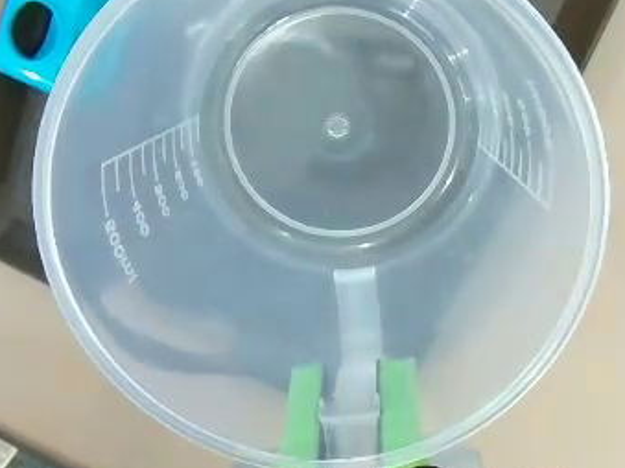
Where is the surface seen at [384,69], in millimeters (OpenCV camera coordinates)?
(20, -47, 185)

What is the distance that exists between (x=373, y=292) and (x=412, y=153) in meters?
0.04

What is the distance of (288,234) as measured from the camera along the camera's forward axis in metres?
0.20

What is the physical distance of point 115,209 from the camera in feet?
0.42

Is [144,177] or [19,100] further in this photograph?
[19,100]

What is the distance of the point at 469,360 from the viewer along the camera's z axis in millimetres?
130

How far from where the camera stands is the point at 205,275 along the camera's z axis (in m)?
0.15

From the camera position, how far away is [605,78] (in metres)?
0.33

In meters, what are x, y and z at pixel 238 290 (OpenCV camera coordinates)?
(-0.018, 0.014, 0.162)

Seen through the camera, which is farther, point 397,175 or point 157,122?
point 397,175

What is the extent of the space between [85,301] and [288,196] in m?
0.10

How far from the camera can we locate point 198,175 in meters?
0.17

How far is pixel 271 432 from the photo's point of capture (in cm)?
12.3

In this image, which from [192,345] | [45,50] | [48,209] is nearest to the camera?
[48,209]

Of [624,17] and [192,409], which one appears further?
[624,17]

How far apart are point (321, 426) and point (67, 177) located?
6.6 cm

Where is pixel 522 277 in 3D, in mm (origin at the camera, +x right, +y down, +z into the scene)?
(41, 9, 128)

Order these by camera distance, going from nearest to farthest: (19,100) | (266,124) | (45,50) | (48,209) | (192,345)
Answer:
(48,209) → (192,345) → (266,124) → (45,50) → (19,100)

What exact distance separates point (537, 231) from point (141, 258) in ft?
0.26

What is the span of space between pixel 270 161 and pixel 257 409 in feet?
0.29

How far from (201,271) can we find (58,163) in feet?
0.19

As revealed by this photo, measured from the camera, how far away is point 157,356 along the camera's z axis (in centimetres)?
12.4

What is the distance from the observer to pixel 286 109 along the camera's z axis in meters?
0.19
